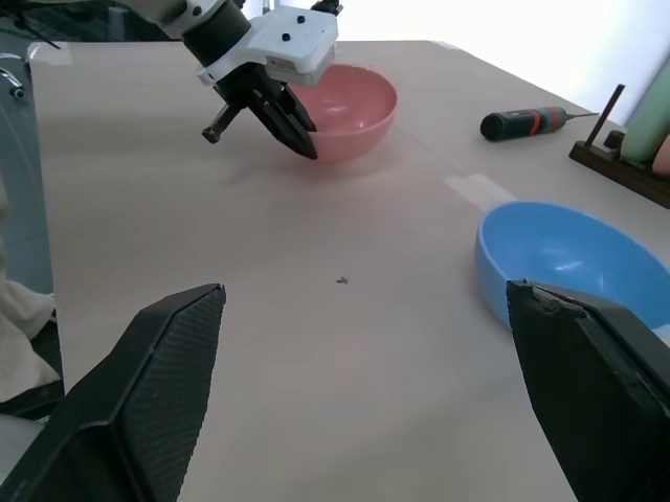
Prompt: Of pixel (123, 306) and pixel (654, 364), which sits deeper in the scene? Reply in plain English.
Response: It's pixel (123, 306).

Prompt: Say the depth of pixel (555, 118). Reply in plain English.
Response: Roughly 57.1 cm from the viewpoint.

Prompt: distance from camera to pixel (53, 53)? Reply in plain English.
Response: 54.0 cm.

Prompt: Could you estimate how far pixel (508, 302) is from the camera? Reply in plain English.
Response: Roughly 10.0 cm from the viewpoint.

Prompt: how far is pixel (548, 279) from pixel (639, 362) in real life
Reply in plain English.
Response: Around 29.0 cm, point to point.

